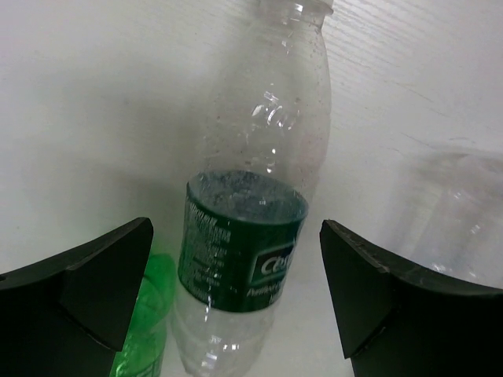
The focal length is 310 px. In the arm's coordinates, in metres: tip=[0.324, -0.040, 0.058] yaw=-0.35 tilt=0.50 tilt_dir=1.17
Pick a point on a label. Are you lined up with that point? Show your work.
Label: pixel (234, 259)
Going straight down, the gripper lands at: (234, 226)
Error right in the image: about 0.000 m
Error up in the image: about -0.011 m
Image right, in the arm's axes = (cos(yaw), sin(yaw)) = (cos(-0.35), sin(-0.35)) = (0.939, -0.343)
Image up, in the arm's axes = (-sin(yaw), cos(yaw)) = (0.343, 0.939)
Move = error right * image right + error up * image up = 0.000 * (0.939, -0.343) + (-0.011) * (0.343, 0.939) = (-0.004, -0.010) m
Target = tip + move = (0.324, -0.040) + (-0.004, -0.010) = (0.320, -0.050) m
Length of the move = sqrt((-0.004)^2 + (-0.010)^2) = 0.011 m
Lined up (within 0.02 m)? 0.011 < 0.02, so yes
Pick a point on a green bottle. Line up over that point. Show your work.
Green bottle: pixel (140, 357)
Going straight down, the gripper lands at: (234, 226)
Error right in the image: about -0.057 m
Error up in the image: about -0.088 m
Image right, in the arm's axes = (cos(yaw), sin(yaw)) = (cos(-0.35), sin(-0.35)) = (0.939, -0.343)
Image up, in the arm's axes = (-sin(yaw), cos(yaw)) = (0.343, 0.939)
Move = error right * image right + error up * image up = -0.057 * (0.939, -0.343) + (-0.088) * (0.343, 0.939) = (-0.084, -0.063) m
Target = tip + move = (0.324, -0.040) + (-0.084, -0.063) = (0.240, -0.103) m
Length of the move = sqrt((-0.084)^2 + (-0.063)^2) = 0.105 m
Lined up already (within 0.02 m)? 0.105 >= 0.02, so no
